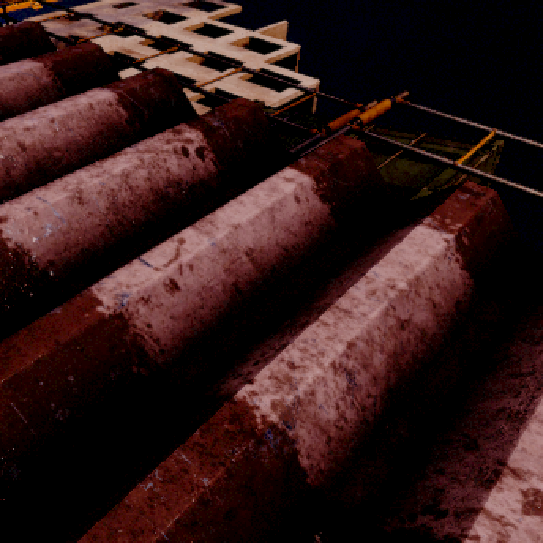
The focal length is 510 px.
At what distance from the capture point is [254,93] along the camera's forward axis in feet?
92.1

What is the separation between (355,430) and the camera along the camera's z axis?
3.76ft

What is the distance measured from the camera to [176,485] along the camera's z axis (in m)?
0.87

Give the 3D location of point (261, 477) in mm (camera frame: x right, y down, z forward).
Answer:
(-20, 407, 954)

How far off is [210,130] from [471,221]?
3.30 feet

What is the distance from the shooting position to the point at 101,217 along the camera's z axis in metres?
1.65

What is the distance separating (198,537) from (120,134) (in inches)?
70.2

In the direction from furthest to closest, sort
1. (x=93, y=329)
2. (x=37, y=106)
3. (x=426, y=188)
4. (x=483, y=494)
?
(x=426, y=188) → (x=37, y=106) → (x=93, y=329) → (x=483, y=494)

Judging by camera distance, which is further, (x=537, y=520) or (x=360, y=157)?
(x=360, y=157)

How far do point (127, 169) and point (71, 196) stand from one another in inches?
9.3

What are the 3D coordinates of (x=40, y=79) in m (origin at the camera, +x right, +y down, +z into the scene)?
(-1.08, -0.88, 2.40)

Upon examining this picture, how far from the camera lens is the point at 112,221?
167 centimetres

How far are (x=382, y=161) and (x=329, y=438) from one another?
3.49m

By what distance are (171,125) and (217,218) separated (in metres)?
0.98

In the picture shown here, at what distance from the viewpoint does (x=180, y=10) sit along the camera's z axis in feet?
127

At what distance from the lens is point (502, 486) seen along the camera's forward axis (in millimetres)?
956

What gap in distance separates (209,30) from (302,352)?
40372 mm

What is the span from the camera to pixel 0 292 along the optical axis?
1.37 m

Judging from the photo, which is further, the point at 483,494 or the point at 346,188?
the point at 346,188

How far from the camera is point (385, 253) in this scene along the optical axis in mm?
1524

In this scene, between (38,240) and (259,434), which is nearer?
(259,434)

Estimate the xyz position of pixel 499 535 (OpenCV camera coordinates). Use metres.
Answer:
(0.40, 0.47, 0.88)

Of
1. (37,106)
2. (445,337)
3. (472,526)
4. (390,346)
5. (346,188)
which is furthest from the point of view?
(37,106)
